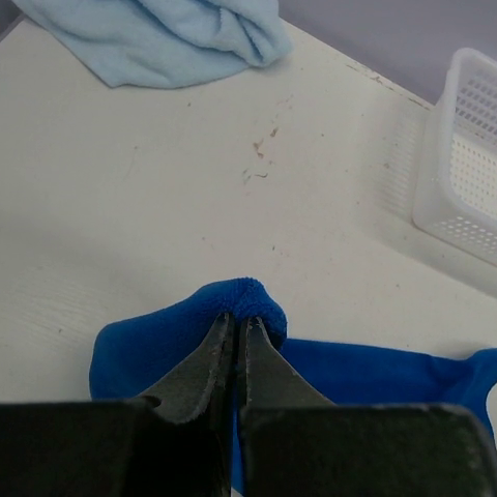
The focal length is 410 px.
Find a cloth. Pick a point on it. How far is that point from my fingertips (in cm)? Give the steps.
Where the fingertips would meet: at (242, 318), depth ≈ 14.8 cm
Cloth: at (159, 44), depth ≈ 47.3 cm
Forward = object depth − fingertip depth = 47.3 − 14.8 = 32.5 cm
Right of the fingertips ≈ -11.5 cm
Down from the fingertips ≈ -27.0 cm
Straight-line distance = √(forward² + right² + down²) = √(32.5² + (-11.5)² + (-27.0)²) = 43.8 cm
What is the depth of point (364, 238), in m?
0.49
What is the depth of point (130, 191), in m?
0.41
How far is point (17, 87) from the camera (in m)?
0.42
